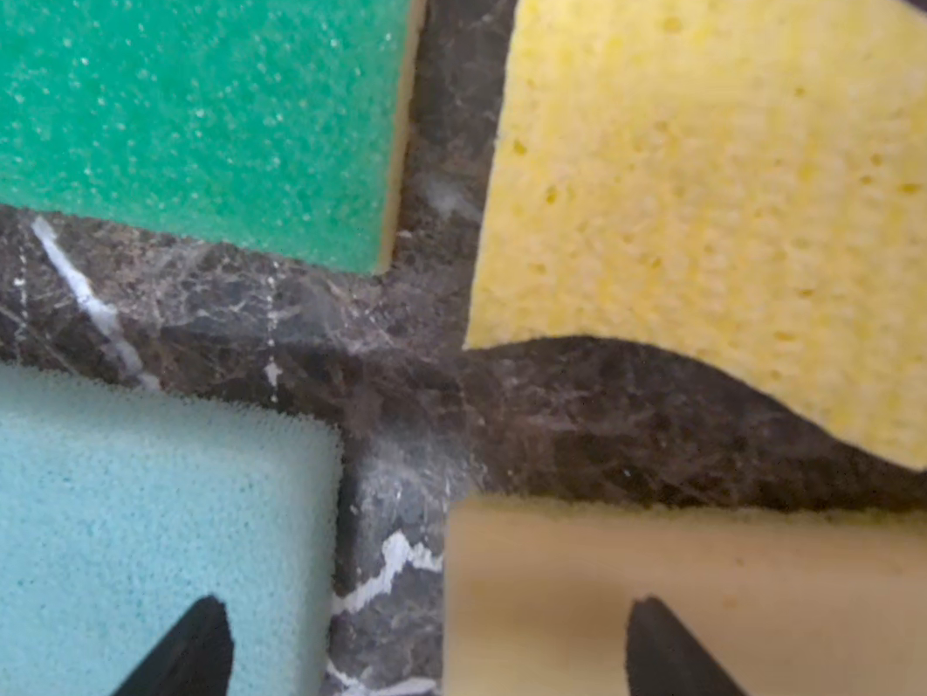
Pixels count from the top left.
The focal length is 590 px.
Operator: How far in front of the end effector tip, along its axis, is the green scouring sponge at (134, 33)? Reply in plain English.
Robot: Along the tool axis, the green scouring sponge at (134, 33) sits beyond the tool tip by 5.7 cm.
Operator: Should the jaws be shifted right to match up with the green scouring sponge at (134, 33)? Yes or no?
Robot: no
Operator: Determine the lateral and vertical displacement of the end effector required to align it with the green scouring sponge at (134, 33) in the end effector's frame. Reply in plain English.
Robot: To center the green scouring sponge at (134, 33) on the tool axis, the gripper moves 5.6 cm left and 8.0 cm up.
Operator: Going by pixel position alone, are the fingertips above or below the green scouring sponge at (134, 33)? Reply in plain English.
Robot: In the photo, the fingertips are below the green scouring sponge at (134, 33).
